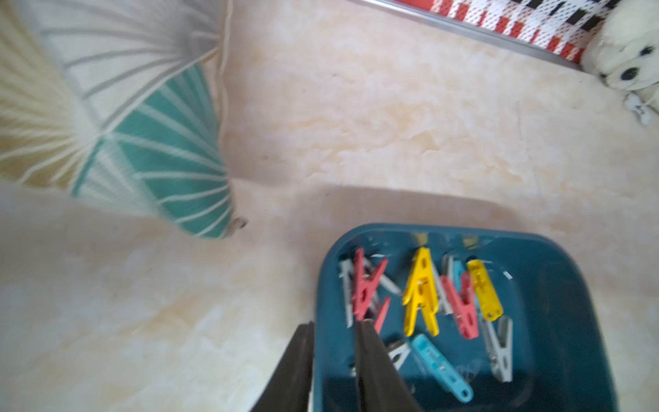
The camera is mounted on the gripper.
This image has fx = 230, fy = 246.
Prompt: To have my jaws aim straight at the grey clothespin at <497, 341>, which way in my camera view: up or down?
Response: The gripper should go down.

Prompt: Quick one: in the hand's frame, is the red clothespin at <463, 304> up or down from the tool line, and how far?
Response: Go 3.8 inches down.

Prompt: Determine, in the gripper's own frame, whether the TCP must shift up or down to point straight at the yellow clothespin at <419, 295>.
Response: Move down.

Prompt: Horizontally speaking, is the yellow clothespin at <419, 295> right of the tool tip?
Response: yes

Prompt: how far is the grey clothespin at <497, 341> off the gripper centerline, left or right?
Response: Approximately 6.5 inches to the right.

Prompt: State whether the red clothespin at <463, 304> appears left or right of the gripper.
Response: Right, that's it.

